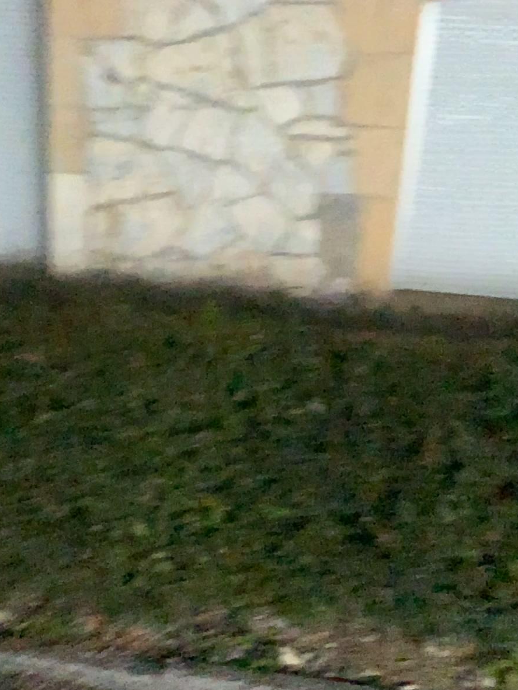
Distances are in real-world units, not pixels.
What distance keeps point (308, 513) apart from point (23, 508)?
2.27 ft

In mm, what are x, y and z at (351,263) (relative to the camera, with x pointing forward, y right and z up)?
(4965, 490, 428)

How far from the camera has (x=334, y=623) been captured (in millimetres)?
2153

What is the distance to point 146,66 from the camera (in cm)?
481

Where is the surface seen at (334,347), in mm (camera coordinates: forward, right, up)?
(2037, 164, -5)

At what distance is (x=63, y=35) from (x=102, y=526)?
3.45 meters

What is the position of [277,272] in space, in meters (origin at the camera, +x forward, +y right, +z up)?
(4.96, 0.10, 0.38)

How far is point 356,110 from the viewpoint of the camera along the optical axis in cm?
478

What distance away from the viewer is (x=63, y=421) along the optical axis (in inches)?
80.6

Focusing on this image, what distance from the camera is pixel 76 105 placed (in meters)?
4.86

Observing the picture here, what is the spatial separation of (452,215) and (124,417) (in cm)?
316

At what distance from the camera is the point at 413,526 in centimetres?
199

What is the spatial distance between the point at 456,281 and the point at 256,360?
2.95 m

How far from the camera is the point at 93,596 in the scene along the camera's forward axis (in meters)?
2.20

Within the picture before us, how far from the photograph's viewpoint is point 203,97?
4.85 meters

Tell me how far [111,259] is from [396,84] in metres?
1.70

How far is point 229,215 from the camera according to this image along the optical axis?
4.95 m

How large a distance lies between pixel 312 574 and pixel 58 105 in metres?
3.53
